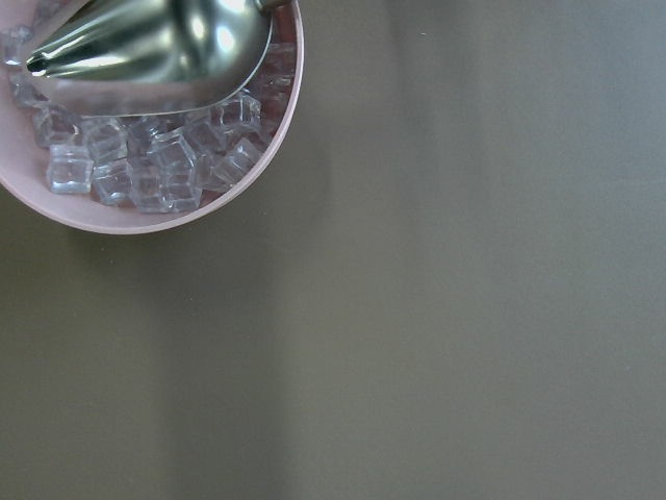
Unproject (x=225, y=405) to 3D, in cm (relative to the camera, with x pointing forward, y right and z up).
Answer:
(36.0, -8.2, -11.8)

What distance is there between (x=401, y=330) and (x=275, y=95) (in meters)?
0.19

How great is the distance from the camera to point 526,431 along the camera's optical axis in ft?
1.15

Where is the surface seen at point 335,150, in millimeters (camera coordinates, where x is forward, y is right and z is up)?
(357, 1, 73)

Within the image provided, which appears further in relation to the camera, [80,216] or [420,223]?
[420,223]

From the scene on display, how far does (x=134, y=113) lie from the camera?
0.941 feet

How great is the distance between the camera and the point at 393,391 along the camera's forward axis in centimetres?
35.5

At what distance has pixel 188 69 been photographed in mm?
261

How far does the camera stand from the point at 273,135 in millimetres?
295

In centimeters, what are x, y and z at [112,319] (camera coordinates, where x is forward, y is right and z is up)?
(36.4, -16.8, -5.4)

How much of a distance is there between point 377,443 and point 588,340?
17.1 cm

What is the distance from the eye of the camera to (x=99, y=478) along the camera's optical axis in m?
0.36

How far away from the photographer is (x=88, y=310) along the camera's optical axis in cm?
36.5

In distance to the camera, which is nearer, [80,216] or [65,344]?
[80,216]

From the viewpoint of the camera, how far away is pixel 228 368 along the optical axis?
1.182 feet

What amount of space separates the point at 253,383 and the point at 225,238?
0.364ft

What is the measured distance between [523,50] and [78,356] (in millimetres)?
403

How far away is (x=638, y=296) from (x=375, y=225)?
19.7 cm

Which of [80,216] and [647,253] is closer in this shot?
[80,216]

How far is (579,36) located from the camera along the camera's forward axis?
35.0 centimetres

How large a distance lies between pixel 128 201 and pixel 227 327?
11.5 cm
